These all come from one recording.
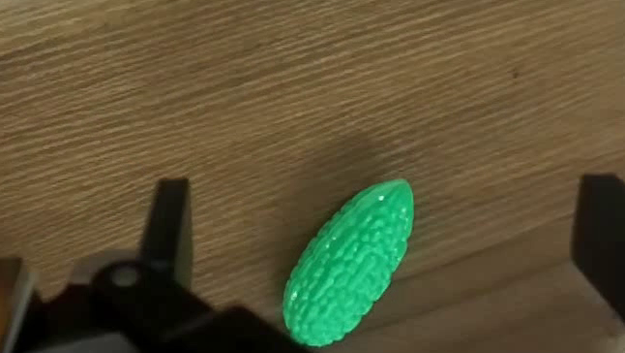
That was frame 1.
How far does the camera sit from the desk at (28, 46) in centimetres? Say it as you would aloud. thirty-three centimetres
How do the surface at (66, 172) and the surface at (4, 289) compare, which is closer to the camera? the surface at (4, 289)
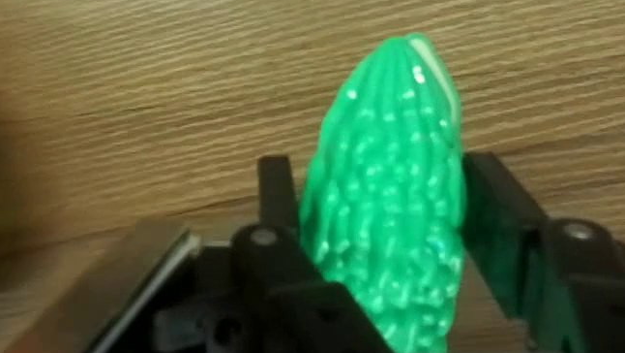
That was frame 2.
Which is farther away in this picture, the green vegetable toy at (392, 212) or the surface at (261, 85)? the surface at (261, 85)
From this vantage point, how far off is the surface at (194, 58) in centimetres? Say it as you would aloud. thirty-two centimetres
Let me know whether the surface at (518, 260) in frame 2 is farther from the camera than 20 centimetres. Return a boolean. false
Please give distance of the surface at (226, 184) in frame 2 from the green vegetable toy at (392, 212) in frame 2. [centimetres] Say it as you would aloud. eighteen centimetres
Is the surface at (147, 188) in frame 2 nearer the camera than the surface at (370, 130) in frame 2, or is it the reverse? the surface at (370, 130) in frame 2
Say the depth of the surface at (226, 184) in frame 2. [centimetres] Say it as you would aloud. thirty-three centimetres
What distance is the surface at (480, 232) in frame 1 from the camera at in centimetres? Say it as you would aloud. thirty-nine centimetres
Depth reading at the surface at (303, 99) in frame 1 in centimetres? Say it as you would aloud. thirty-six centimetres
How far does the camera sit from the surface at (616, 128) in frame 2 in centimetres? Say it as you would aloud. thirty-one centimetres
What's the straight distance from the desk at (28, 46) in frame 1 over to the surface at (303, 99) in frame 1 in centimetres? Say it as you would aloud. fourteen centimetres
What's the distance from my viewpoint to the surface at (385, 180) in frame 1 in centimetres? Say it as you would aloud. thirty-six centimetres
